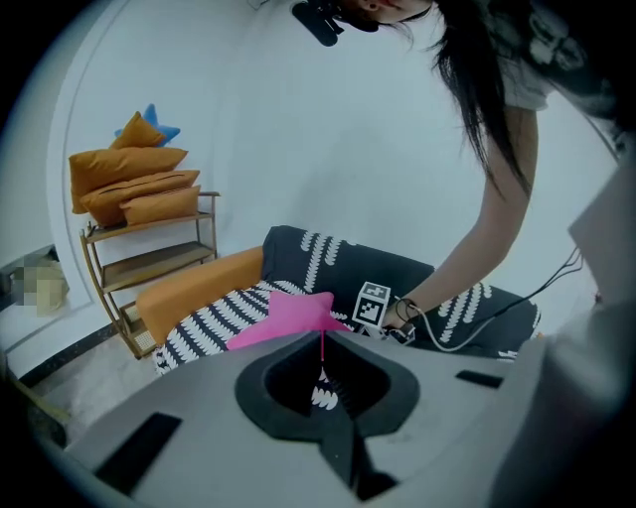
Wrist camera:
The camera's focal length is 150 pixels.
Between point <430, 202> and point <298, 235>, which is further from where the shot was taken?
point <298, 235>
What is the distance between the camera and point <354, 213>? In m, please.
about 0.634m
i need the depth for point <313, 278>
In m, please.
about 0.671m
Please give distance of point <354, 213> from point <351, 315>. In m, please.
about 0.437m
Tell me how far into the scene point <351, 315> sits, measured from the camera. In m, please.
about 0.598m
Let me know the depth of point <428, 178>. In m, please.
about 0.481m
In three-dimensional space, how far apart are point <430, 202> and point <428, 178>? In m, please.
about 0.102m
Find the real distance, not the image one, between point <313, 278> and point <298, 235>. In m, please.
about 0.213m
